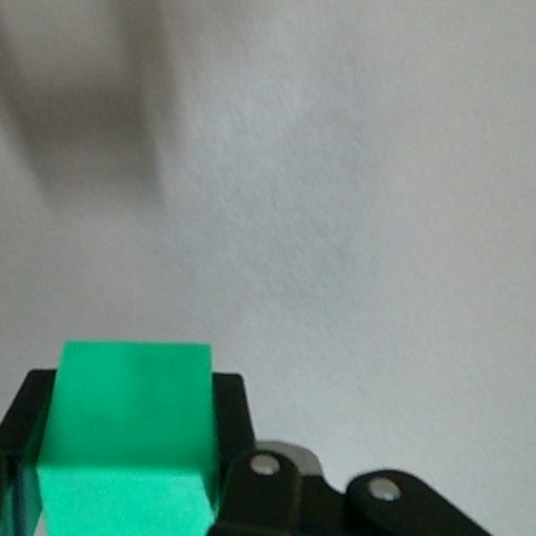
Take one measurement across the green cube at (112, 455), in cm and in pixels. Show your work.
Actual size ≈ 3.3 cm
Endpoints: (39, 454), (218, 458)
Apparent size = √((218 - 39)² + (458 - 454)²) = 179 px
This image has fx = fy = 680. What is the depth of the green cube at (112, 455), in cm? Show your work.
Depth = focal length × actual size / apparent size = 680 × 3.3 / 179 = 12.5 cm
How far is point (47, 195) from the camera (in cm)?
20.9
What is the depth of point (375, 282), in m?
0.232
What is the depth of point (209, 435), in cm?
12.9
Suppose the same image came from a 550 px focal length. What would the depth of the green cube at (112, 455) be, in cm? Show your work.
Depth = focal length × actual size / apparent size = 550 × 3.3 / 179 = 10.1 cm
